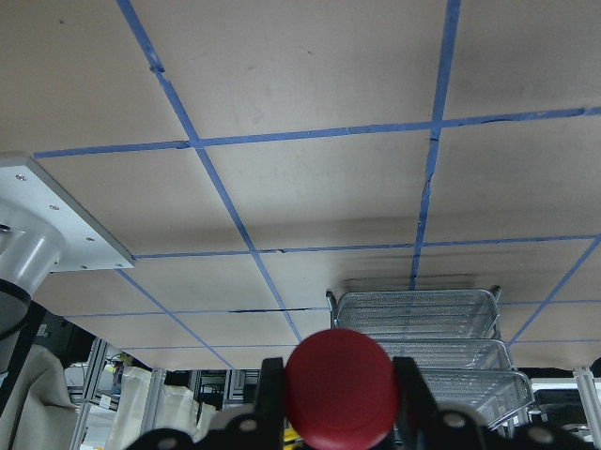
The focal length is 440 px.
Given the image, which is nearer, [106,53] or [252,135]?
[106,53]

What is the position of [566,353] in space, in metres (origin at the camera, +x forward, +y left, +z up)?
(1.034, -0.627, -0.303)

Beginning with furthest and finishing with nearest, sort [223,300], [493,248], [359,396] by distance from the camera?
[223,300] > [493,248] > [359,396]

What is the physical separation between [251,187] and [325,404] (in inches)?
15.60

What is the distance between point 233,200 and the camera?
0.534 meters

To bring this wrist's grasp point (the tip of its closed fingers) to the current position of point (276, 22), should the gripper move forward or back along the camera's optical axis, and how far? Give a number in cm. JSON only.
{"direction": "forward", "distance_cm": 17.0}

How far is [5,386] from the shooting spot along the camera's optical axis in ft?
1.943

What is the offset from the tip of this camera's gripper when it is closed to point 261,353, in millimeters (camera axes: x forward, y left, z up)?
(967, 120, -272)

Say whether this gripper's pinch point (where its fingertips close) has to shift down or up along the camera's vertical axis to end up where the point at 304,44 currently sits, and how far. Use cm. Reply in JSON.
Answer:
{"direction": "up", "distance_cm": 20.2}

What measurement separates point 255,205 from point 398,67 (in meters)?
0.252

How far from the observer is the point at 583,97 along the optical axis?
382mm

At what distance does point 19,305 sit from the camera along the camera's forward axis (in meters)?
0.536

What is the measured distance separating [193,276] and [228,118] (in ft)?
1.238

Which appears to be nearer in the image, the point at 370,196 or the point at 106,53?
the point at 106,53

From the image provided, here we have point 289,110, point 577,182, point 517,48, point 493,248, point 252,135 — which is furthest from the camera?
point 493,248

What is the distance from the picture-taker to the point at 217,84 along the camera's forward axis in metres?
0.382

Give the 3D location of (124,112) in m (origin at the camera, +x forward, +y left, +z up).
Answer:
(0.413, 0.169, 0.109)

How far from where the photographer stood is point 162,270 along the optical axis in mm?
712

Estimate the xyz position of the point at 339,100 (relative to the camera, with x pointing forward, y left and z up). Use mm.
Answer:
(394, -33, 114)

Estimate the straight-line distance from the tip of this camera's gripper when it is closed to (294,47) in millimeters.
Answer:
276

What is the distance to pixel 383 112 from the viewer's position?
1.322 ft

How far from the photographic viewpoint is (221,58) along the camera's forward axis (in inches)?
14.13

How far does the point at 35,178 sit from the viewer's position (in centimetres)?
48.9

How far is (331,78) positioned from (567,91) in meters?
0.206

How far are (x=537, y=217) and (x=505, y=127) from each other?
182mm

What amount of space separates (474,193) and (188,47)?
34.8 cm

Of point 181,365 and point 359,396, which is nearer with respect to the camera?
point 359,396
